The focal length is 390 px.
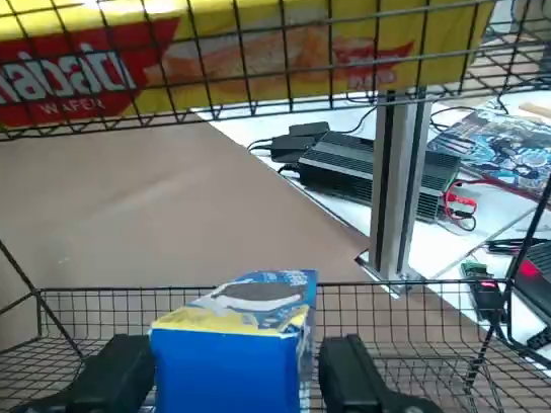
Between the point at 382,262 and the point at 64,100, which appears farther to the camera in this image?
the point at 382,262

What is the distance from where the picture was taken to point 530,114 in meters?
0.851

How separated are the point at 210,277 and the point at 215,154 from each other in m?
0.367

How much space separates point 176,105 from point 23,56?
4.9cm

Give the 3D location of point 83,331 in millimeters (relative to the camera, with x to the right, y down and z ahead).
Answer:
(-256, 167, 504)

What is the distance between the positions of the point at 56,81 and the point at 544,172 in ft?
2.454

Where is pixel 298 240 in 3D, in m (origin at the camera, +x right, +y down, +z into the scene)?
(0.034, 0.052, 0.602)

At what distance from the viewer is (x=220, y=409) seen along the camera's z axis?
134mm

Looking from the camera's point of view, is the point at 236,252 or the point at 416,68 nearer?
the point at 416,68

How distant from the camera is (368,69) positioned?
0.415 ft

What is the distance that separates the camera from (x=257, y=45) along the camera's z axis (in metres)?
0.118

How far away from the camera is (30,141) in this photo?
3.375ft

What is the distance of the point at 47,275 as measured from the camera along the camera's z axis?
1.965 ft

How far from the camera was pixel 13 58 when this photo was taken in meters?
0.122

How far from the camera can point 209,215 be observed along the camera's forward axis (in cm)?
67.9

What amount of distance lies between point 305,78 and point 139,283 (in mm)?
507

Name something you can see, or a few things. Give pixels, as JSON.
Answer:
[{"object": "Oreos", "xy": [227, 387]}]

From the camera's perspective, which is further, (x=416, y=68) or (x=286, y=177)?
(x=286, y=177)
